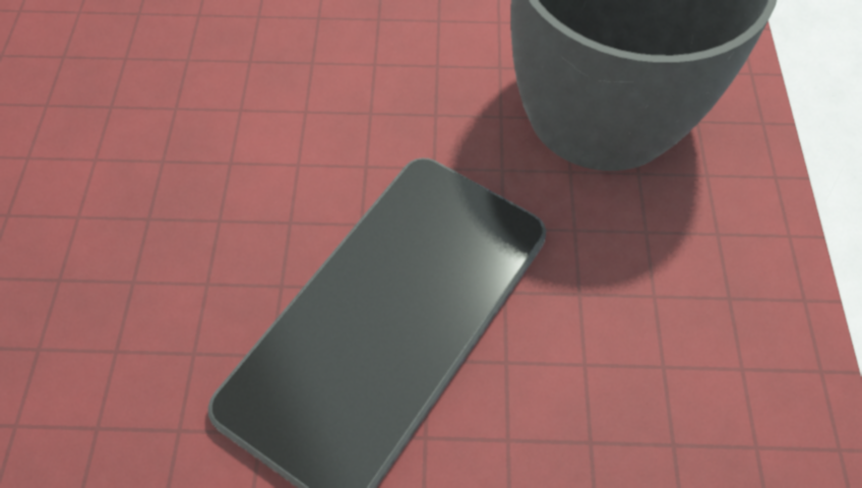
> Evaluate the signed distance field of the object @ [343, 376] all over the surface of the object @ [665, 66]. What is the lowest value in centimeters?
4
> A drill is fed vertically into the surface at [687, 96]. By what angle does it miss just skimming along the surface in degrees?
3
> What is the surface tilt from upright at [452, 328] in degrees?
90
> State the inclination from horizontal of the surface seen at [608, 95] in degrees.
87
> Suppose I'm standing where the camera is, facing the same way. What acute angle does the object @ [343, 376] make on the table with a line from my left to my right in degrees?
56
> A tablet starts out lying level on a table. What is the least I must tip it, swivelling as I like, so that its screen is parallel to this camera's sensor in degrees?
30
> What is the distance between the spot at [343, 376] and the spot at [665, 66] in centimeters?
18
